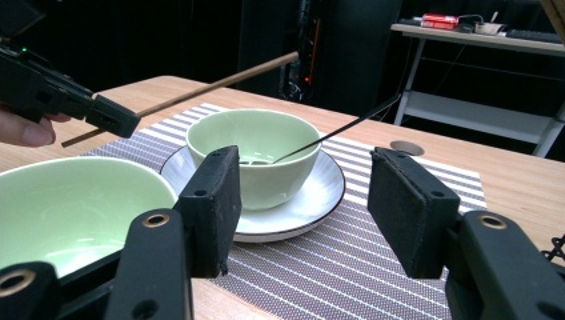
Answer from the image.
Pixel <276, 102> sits 0.6 m from the camera.
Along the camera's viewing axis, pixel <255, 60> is 1.6 m out.
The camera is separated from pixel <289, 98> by 1.9 m.
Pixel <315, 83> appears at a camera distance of 2.1 m.
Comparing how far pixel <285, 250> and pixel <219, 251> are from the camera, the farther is pixel <285, 250>.
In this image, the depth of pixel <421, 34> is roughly 1.2 m.
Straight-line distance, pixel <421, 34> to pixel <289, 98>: 0.9 m.
